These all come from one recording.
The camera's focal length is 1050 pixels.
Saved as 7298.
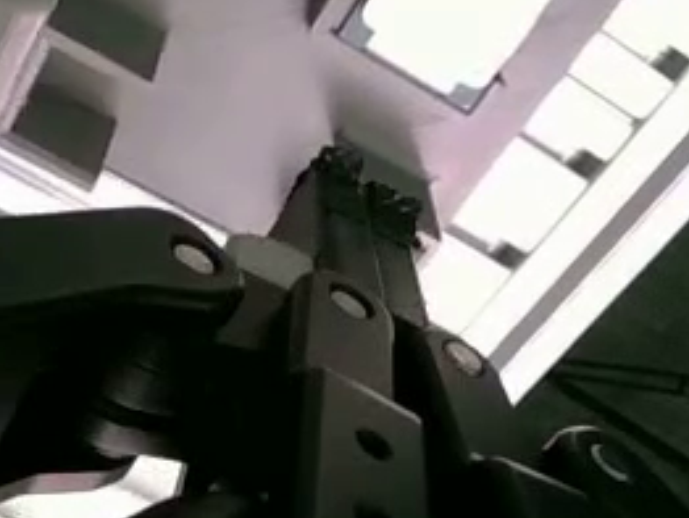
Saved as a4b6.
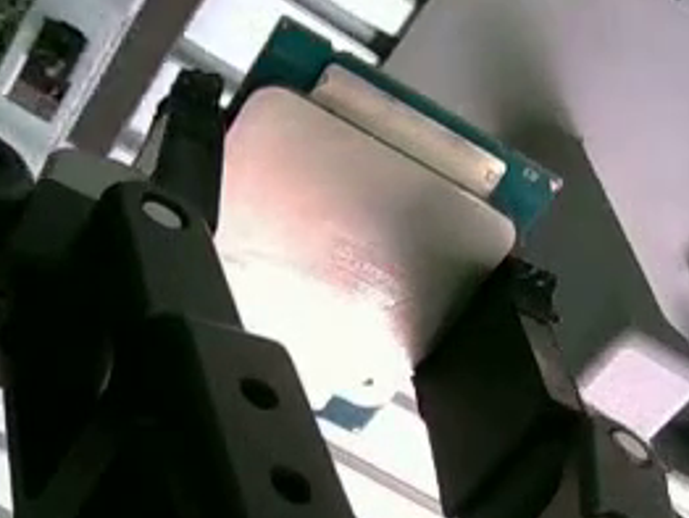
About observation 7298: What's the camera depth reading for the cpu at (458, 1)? about 0.292 meters
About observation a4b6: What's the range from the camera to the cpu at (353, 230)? about 0.144 meters
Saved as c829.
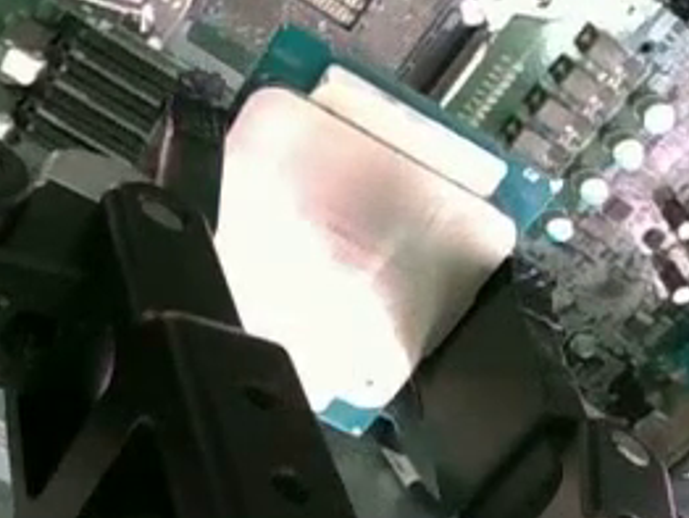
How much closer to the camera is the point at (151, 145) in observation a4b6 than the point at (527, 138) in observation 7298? 0.204 meters
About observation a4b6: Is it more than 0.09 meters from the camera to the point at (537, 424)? yes
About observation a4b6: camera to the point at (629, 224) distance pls about 0.397 meters
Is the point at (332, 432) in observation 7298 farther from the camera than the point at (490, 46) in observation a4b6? no
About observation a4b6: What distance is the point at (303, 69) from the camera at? about 0.135 meters
